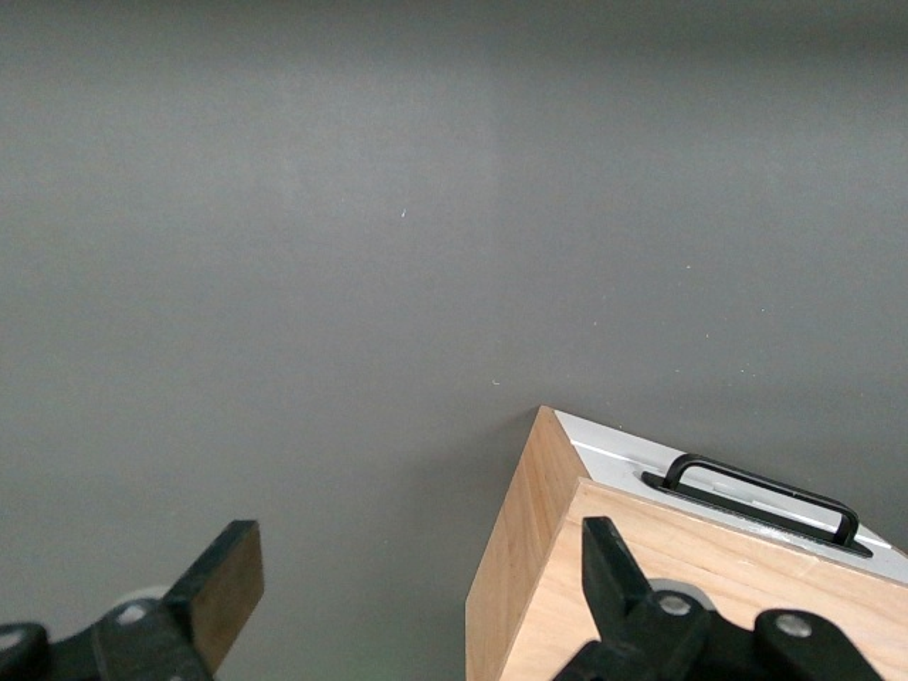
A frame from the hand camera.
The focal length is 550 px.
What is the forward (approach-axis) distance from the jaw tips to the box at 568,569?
0.24 metres
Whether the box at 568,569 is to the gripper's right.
yes
